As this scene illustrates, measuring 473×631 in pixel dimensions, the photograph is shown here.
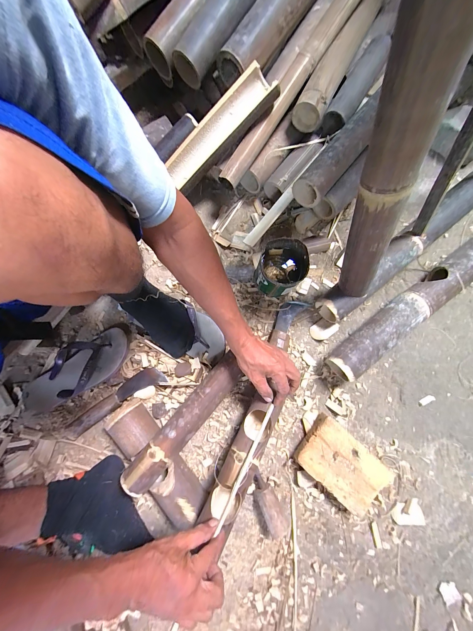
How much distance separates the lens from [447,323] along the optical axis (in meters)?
0.54

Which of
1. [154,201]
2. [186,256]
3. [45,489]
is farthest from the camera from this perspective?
[45,489]

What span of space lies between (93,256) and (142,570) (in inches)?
15.71

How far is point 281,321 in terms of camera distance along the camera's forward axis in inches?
21.21

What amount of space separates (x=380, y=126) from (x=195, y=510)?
2.122 ft

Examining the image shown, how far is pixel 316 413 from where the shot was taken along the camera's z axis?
1.689 feet

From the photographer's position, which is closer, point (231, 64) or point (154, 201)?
point (154, 201)

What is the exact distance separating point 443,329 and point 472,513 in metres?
0.37

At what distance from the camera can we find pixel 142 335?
556 millimetres

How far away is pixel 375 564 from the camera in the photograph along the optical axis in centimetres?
45.3

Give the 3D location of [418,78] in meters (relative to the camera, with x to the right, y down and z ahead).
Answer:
(0.161, -0.209, 0.204)

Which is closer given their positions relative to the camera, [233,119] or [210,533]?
[210,533]

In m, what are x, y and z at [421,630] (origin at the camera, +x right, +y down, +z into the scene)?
(0.344, 0.584, 0.427)

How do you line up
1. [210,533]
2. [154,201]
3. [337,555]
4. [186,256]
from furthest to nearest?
1. [337,555]
2. [210,533]
3. [186,256]
4. [154,201]

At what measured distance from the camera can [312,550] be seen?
465 millimetres

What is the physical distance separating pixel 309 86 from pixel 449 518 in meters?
0.95

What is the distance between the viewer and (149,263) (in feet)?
1.95

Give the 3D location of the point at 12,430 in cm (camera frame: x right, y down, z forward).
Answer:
(-50.5, 25.9, 52.0)

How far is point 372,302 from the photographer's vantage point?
1.817 feet

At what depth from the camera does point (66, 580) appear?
0.862 ft

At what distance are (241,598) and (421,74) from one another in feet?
2.72

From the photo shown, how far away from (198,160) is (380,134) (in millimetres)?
440

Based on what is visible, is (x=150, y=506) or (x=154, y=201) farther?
(x=150, y=506)
